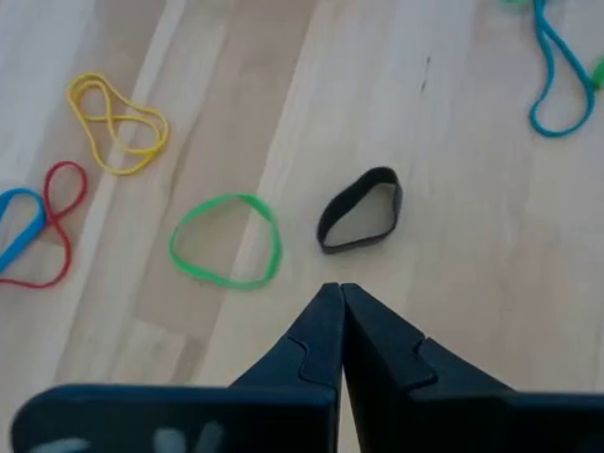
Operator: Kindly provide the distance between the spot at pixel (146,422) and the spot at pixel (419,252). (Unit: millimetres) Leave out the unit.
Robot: 194
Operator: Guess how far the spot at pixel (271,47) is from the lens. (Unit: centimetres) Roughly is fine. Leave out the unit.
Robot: 24
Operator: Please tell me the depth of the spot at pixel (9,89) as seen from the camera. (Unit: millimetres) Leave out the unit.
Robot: 253
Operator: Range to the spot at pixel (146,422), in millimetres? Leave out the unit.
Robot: 35
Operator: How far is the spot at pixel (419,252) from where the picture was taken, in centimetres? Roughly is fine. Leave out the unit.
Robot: 21
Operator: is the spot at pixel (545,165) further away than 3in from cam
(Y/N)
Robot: Y
